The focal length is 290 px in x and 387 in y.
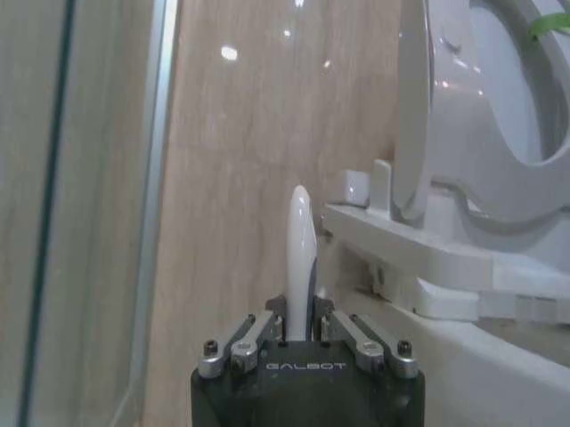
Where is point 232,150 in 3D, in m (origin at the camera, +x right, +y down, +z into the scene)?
(-0.137, -0.124, 0.694)

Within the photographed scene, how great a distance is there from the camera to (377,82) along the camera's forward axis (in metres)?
0.800

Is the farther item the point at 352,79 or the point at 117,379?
the point at 352,79

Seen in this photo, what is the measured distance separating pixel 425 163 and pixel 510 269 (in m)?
0.212

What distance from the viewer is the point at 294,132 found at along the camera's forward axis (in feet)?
2.414

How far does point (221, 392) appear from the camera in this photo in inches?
4.39

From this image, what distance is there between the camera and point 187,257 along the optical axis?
2.181 ft

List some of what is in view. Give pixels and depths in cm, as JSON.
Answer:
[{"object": "toilet brush", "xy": [300, 254], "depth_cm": 18.6}]

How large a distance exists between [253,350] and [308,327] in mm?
62

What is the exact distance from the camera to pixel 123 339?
24.45 inches

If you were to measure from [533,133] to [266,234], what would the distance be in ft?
1.857

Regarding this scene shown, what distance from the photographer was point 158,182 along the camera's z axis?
2.103ft

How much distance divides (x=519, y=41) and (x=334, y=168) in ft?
1.396

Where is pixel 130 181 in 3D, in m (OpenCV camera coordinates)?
(-0.334, -0.061, 0.602)

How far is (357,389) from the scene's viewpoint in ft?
0.363

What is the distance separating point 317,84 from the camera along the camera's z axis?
2.479ft

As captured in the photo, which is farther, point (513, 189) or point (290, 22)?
point (290, 22)
